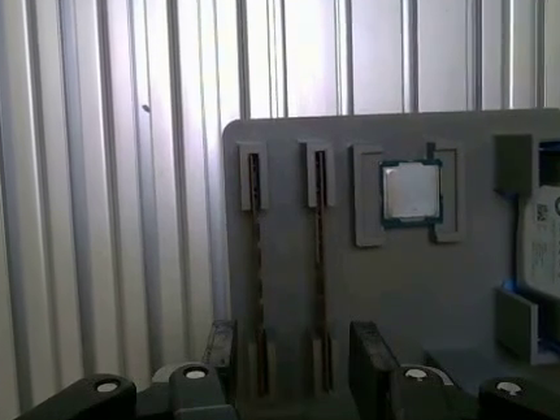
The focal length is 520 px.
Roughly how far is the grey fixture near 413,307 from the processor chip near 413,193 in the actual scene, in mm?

71 millimetres

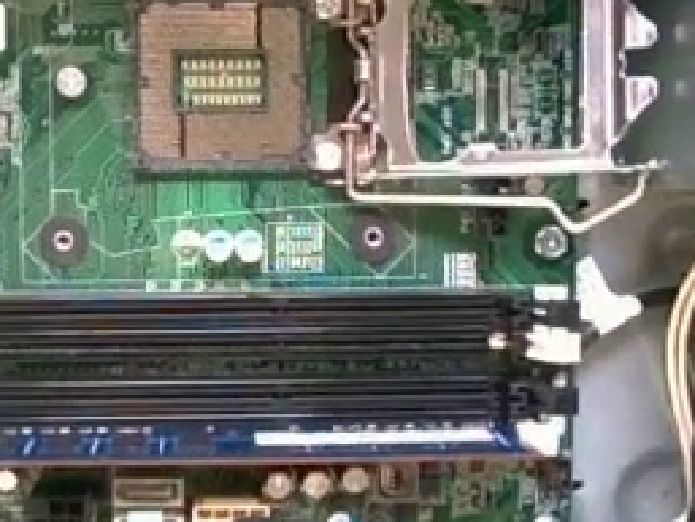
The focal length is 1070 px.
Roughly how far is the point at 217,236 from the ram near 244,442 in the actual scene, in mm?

48 millimetres

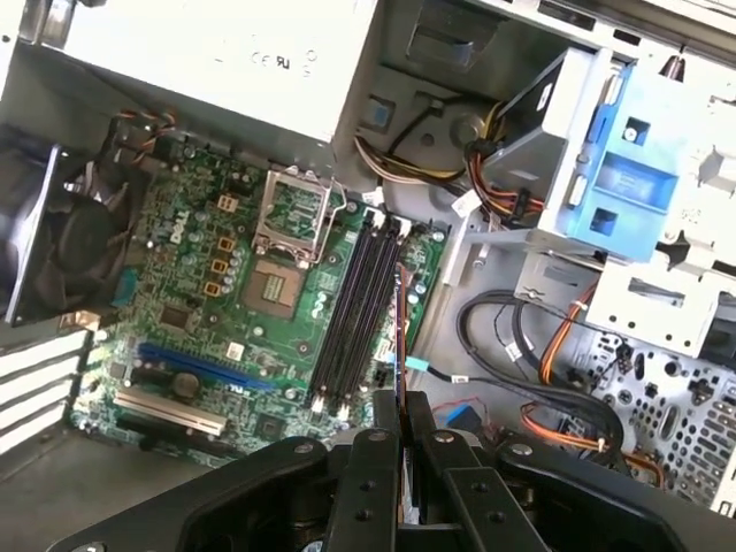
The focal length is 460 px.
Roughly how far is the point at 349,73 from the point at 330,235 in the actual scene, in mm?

161 millimetres

